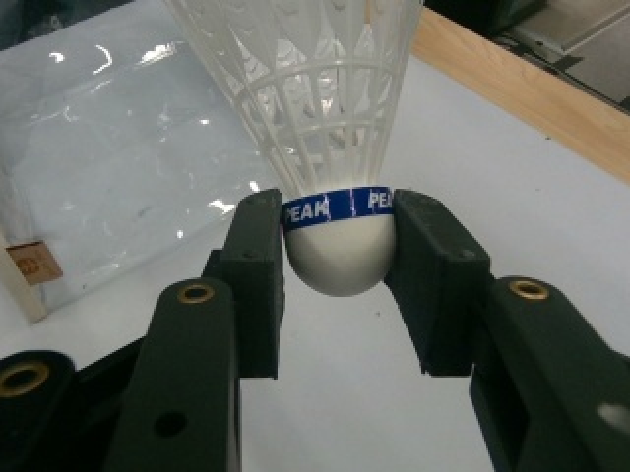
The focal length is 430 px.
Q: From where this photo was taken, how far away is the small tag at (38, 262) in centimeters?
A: Maybe 22.6 cm.
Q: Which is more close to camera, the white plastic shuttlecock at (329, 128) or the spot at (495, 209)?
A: The white plastic shuttlecock at (329, 128), it seems.
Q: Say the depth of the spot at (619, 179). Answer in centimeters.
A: About 30.9 cm from the camera.
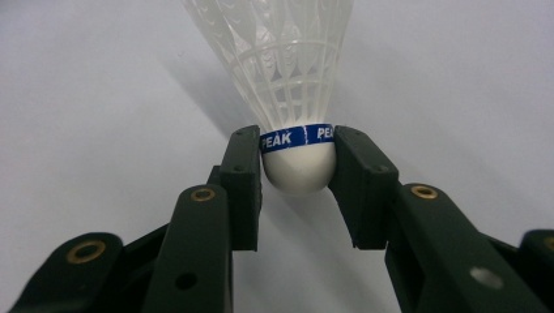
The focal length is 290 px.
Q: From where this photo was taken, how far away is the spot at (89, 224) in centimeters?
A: Maybe 12.1 cm.
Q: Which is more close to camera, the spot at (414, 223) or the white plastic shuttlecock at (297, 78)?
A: The spot at (414, 223), it seems.
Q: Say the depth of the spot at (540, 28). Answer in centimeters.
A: About 15.5 cm from the camera.
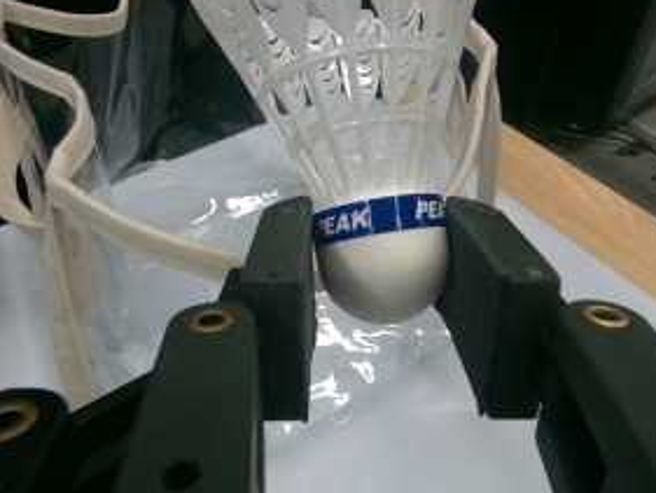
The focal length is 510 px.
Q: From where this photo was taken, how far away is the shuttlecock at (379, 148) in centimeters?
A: Maybe 10.0 cm.
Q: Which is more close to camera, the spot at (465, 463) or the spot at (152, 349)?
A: The spot at (465, 463), it seems.
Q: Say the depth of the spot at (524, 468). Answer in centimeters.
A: About 28.6 cm from the camera.
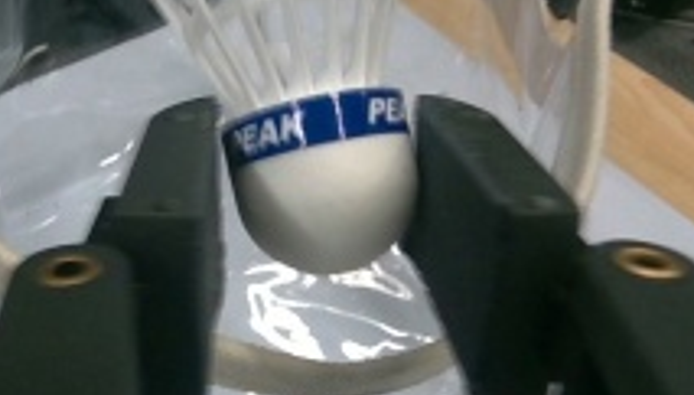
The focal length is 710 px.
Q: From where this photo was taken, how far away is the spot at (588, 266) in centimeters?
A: Maybe 7.4 cm.
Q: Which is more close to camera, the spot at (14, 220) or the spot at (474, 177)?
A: The spot at (474, 177), it seems.
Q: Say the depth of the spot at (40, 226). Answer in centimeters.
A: About 36.8 cm from the camera.
